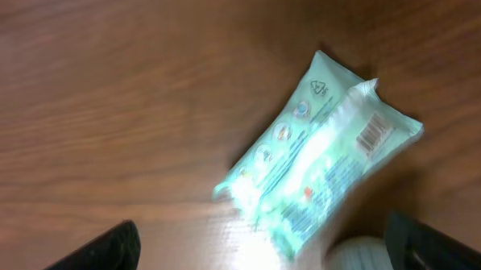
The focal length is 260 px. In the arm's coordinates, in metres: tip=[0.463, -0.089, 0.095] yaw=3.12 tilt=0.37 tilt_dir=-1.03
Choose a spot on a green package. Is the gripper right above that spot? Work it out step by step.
Green package: at (337, 132)
Where the gripper would land: (280, 180)
Offset right in the image ~ 0.034 m
Offset up in the image ~ 0.033 m
Image right, in the arm's axes = (cos(yaw), sin(yaw)) = (cos(3.12), sin(3.12)) = (-1.000, 0.022)
Image up, in the arm's axes = (-sin(yaw), cos(yaw)) = (-0.022, -1.000)
Move = offset right * image right + offset up * image up = 0.034 * (-1.000, 0.022) + 0.033 * (-0.022, -1.000) = (-0.035, -0.032) m
New position = tip + move = (0.463, -0.089) + (-0.035, -0.032) = (0.428, -0.121) m
Length of the move = sqrt((-0.035)**2 + (-0.032)**2) = 0.047 m
Lined up (within 0.02 m)? 0.047 >= 0.02, so no
